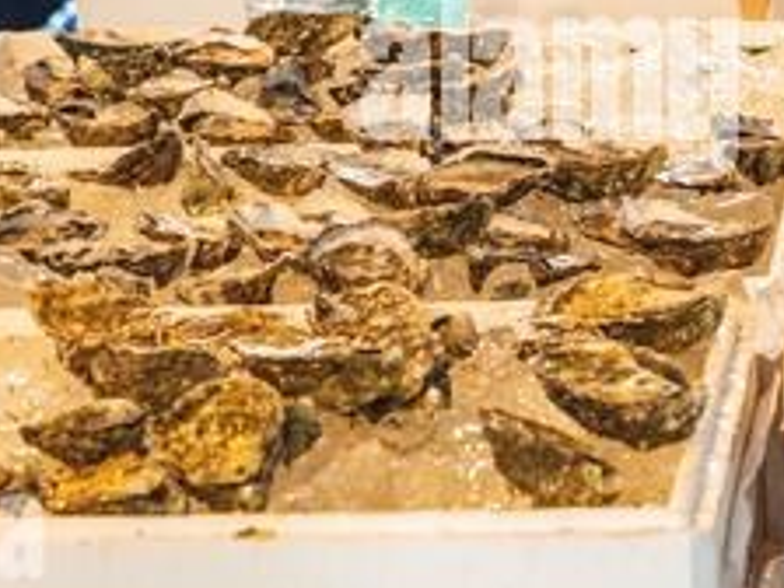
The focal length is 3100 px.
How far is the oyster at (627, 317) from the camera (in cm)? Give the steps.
Edges: (551, 290), (716, 326)
True span ≈ 10.1 cm
Span in the image = √((716 - 551)² + (326 - 290)²) = 169 px
Depth = focal length × true span / span in the image = 3100 × 10.1 / 169 = 185.3 cm
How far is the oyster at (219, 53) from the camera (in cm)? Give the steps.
Edges: (173, 58), (276, 58)
True span ≈ 8.3 cm
Span in the image = 276 - 173 = 103 px
Depth = focal length × true span / span in the image = 3100 × 8.3 / 103 = 249.8 cm
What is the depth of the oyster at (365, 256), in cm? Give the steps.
Edges: (302, 257), (425, 262)
True span ≈ 7.9 cm
Span in the image = √((425 - 302)² + (262 - 257)²) = 123 px
Depth = focal length × true span / span in the image = 3100 × 7.9 / 123 = 199.1 cm
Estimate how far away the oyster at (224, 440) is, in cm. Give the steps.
Edges: (270, 384), (185, 495)
True span ≈ 7.5 cm
Span in the image = √((270 - 185)² + (495 - 384)²) = 140 px
Depth = focal length × true span / span in the image = 3100 × 7.5 / 140 = 166.1 cm
